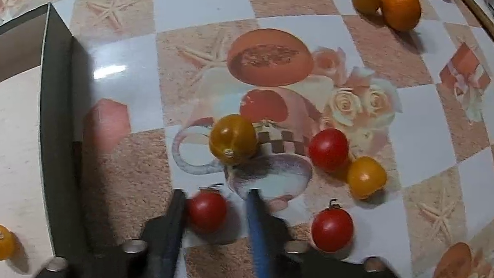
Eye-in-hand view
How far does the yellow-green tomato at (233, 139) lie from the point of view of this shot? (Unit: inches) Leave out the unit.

5

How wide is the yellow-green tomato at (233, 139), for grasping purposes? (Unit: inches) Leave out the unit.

1

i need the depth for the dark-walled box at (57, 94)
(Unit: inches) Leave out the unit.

5

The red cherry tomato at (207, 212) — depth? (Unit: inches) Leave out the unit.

4

